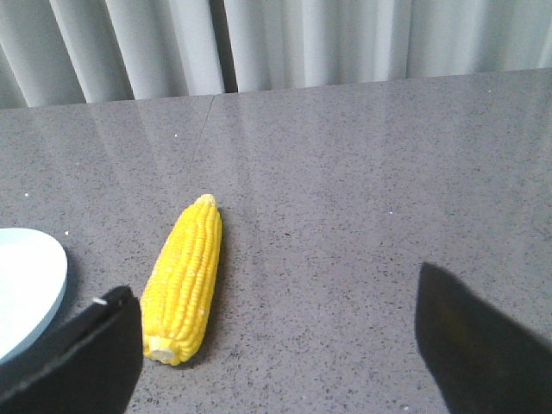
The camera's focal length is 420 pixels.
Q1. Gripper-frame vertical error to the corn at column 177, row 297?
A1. 4.0 in down

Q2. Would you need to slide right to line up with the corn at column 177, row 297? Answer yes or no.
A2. no

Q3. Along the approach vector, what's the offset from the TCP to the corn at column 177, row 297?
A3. 6.4 in

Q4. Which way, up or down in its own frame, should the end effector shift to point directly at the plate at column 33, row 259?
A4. down

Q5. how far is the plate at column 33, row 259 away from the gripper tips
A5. 14.6 in

